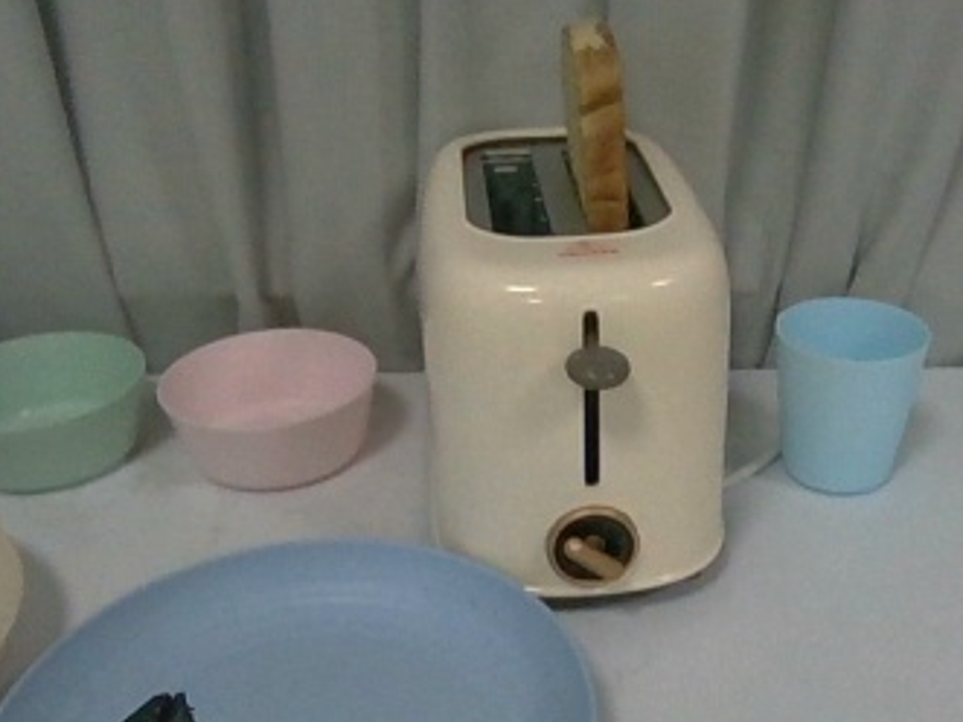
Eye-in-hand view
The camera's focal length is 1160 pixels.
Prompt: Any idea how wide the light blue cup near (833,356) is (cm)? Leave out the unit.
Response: 6.6

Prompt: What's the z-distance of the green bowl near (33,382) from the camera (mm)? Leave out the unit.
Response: 675

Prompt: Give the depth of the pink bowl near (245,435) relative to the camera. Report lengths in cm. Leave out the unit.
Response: 59.1

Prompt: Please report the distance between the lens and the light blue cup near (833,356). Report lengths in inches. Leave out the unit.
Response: 22.0

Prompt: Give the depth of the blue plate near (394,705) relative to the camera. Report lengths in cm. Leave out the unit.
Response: 47.0

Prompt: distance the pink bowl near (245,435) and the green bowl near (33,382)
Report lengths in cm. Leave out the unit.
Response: 17.0

